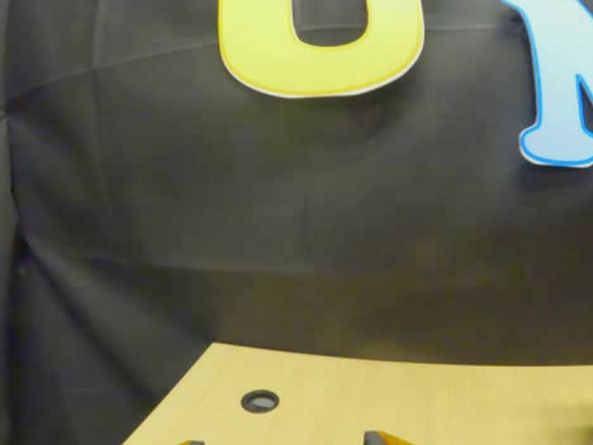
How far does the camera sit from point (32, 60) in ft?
2.267

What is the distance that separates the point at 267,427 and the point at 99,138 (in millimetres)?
638

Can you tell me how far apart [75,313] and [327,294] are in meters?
0.569

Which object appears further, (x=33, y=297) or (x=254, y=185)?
(x=33, y=297)

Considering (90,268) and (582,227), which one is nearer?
(582,227)

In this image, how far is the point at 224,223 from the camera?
658mm

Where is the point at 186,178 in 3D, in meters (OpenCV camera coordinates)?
(-0.182, -0.087, 0.658)

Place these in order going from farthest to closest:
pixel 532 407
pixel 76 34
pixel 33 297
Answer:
pixel 33 297, pixel 76 34, pixel 532 407

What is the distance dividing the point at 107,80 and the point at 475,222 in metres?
0.692

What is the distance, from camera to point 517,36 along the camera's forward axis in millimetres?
496

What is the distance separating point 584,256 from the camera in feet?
1.707

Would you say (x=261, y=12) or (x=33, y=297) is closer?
(x=261, y=12)

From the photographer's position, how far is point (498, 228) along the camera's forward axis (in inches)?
21.80

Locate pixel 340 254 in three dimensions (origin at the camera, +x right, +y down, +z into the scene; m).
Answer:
(0.068, 0.055, 0.620)

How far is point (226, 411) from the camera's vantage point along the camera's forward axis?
0.541 metres

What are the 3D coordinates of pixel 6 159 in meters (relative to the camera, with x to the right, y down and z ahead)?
(-0.623, -0.178, 0.713)

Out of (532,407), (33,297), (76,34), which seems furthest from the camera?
(33,297)

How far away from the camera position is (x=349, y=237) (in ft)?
2.008

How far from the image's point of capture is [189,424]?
50.9 cm

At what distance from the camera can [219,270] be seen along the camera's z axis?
2.224 feet

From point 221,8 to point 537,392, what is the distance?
2.900ft

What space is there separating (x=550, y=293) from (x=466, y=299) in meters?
0.144

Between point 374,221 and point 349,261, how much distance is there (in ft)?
0.269
